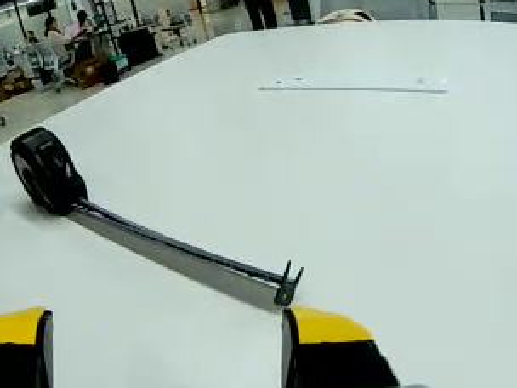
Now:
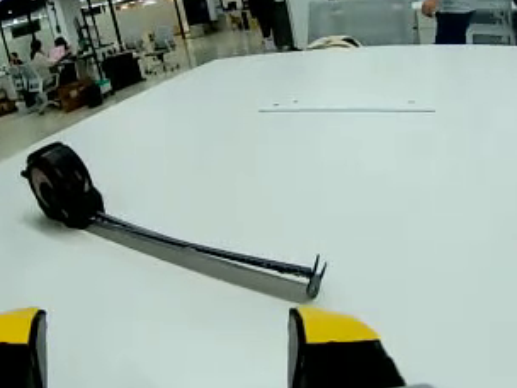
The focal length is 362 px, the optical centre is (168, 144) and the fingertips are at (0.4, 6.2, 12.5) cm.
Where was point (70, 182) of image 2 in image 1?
[49, 169]
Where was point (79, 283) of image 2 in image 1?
[62, 271]
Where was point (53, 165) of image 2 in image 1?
[33, 151]
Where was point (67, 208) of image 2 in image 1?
[48, 195]
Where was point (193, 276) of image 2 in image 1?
[162, 271]
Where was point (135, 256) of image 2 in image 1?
[110, 246]
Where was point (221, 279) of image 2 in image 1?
[190, 277]
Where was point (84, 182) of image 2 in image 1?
[65, 168]
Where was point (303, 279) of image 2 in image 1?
[273, 284]
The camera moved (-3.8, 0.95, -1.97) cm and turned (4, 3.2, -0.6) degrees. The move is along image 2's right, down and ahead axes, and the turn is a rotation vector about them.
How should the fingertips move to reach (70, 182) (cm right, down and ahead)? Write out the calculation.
In image 1: (49, 169)
Lens distortion: small
Without the rotation = (49, 169) rotated by (-4, -3.2, 0.6) degrees = (25, 194)
Disparity in x = 25 - 70 = -45 px
Pixels from centre = 25 - 168 = -143 px
Depth = (focal length * move right - pixels from centre * move ahead) / disparity = (362 * (-3.8) - (-143) * (-1.97)) / (-45) = (-1375.6 - 281.71) / (-45) = -1657.31 / (-45) = 36.8 cm
Right of the camera ≈ -10.3 cm
Down from the camera ≈ 4.0 cm
From the fingertips = (right, down, depth) - fingertips = (-10.3, 4.0, 36.8) - (0.4, 6.2, 12.5) = (-10.7, -2.2, 24.3) cm
Is that point where the fingertips would close? no
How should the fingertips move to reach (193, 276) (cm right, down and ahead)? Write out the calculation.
In image 1: (162, 271)
Lens distortion: small
Without the rotation = (162, 271) rotated by (-4, -3.2, 0.6) degrees = (140, 300)
Disparity in x = 140 - 193 = -53 px
Pixels from centre = 140 - 168 = -28 px
Depth = (focal length * move right - pixels from centre * move ahead) / disparity = (362 * (-3.8) - (-28) * (-1.97)) / (-53) = (-1375.6 - 55.16) / (-53) = -1430.76 / (-53) = 27.0 cm
Right of the camera ≈ 1.9 cm
Down from the camera ≈ 10.3 cm
From the fingertips = (right, down, depth) - fingertips = (1.9, 10.3, 27.0) - (0.4, 6.2, 12.5) = (1.5, 4.1, 14.5) cm
Is that point where the fingertips would close? no
